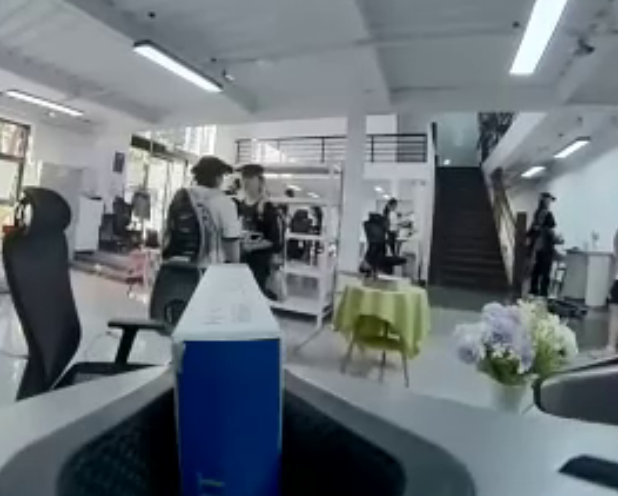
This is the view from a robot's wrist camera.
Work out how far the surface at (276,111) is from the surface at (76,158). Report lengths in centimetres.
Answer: about 313.8 cm
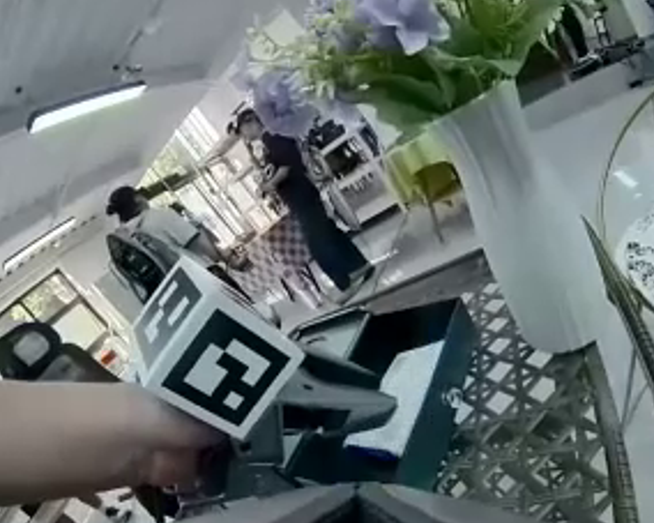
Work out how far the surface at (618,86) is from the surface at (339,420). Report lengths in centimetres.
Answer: about 419.2 cm
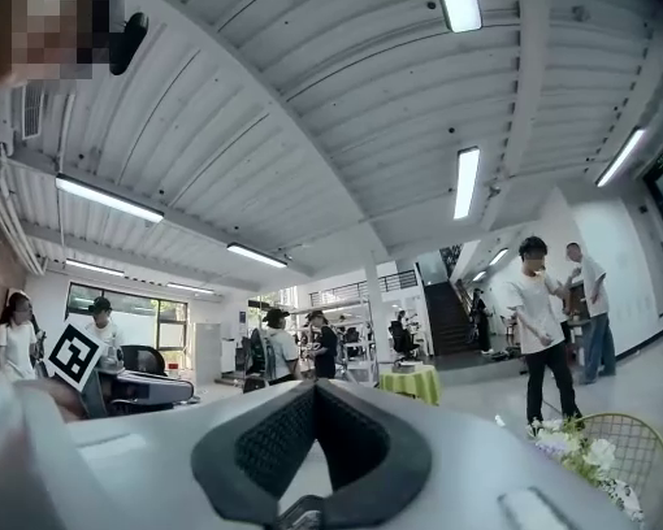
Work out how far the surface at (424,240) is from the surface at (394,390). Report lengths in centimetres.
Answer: about 295.5 cm
